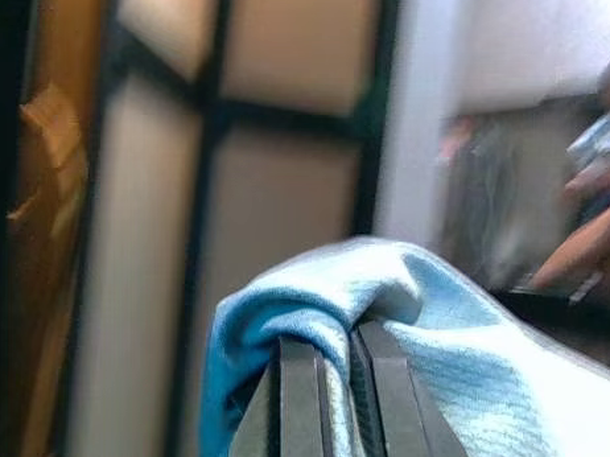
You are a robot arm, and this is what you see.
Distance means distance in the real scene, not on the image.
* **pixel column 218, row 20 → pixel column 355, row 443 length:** 1014 mm
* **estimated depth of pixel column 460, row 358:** 103 mm
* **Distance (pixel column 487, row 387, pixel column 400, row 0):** 1101 mm
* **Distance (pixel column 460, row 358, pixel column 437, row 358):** 4 mm
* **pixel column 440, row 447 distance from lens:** 72 mm
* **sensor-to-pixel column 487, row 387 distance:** 100 mm
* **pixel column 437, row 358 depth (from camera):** 103 mm
